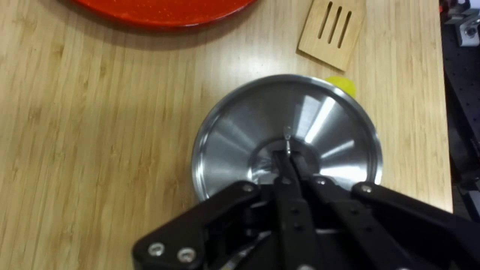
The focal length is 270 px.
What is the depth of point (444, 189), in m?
0.29
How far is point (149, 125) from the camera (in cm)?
24.5
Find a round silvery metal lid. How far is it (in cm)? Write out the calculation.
Position in the image: (292, 106)
Edge pixels: (195, 141), (374, 127)
Size in the image = √((374 − 195)² + (141 − 127)²) = 180 px
Physical size ≈ 11.2 cm
Distance = focal length × physical size ÷ size in the image = 270 × 11.2 ÷ 180 = 16.8 cm
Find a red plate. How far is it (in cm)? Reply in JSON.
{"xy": [160, 14], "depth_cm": 24.0}
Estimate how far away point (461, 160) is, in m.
0.42
